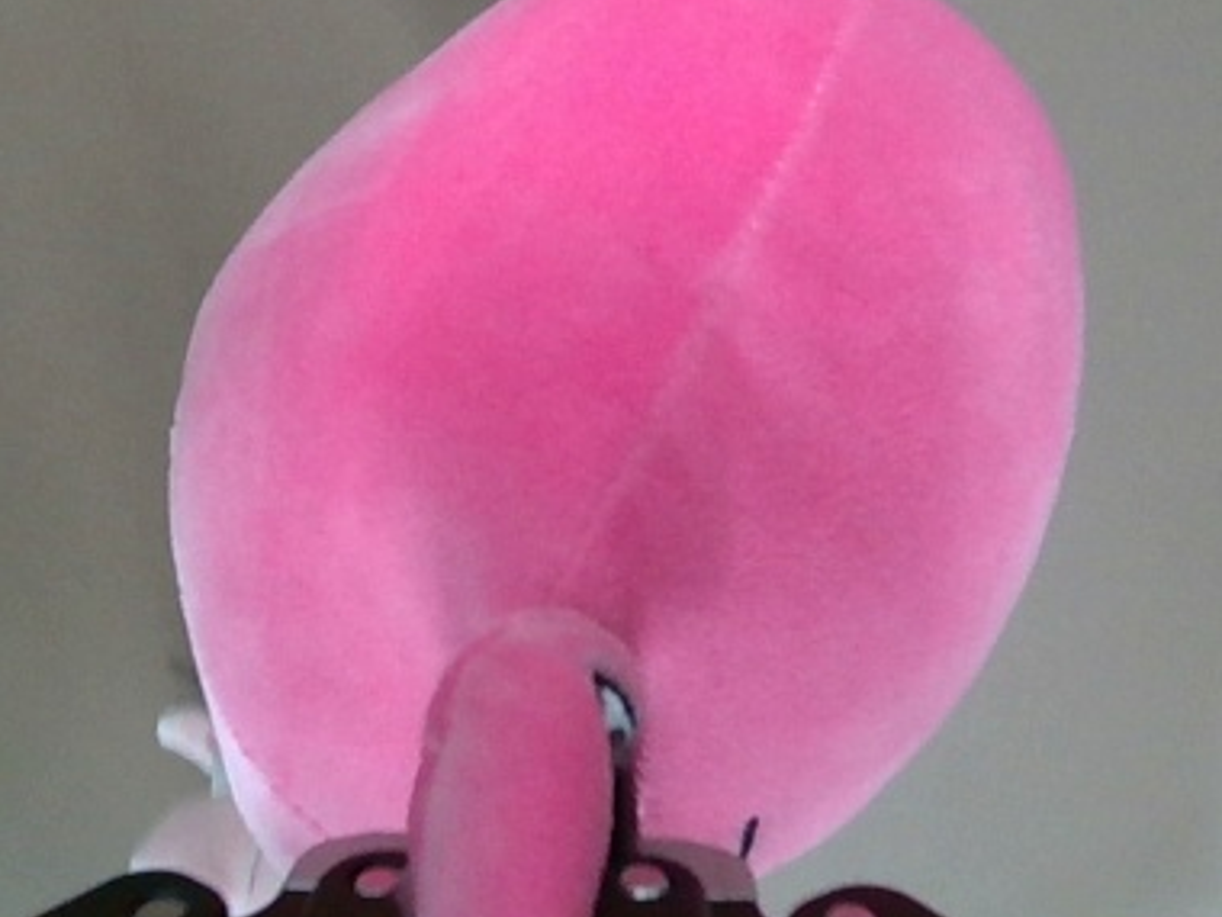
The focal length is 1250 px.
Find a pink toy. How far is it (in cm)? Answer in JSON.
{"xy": [644, 361], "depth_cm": 15.1}
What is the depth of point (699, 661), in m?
0.155
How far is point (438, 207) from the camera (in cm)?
15.4
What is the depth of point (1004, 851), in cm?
58.3
